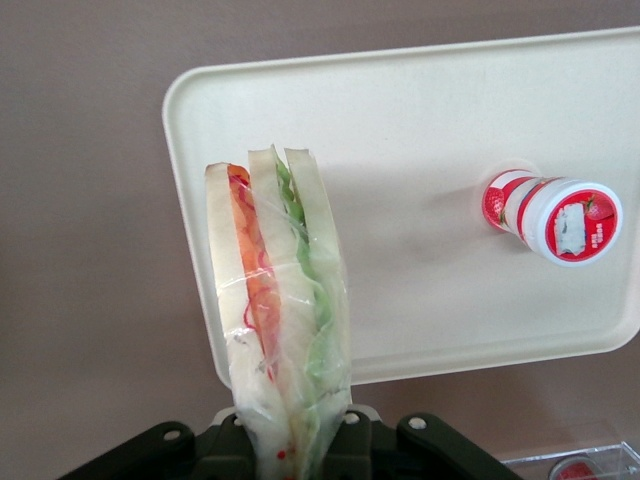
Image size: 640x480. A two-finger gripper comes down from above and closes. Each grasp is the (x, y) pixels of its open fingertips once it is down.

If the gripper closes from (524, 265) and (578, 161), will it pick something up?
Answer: Yes

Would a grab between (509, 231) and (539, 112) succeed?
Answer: No

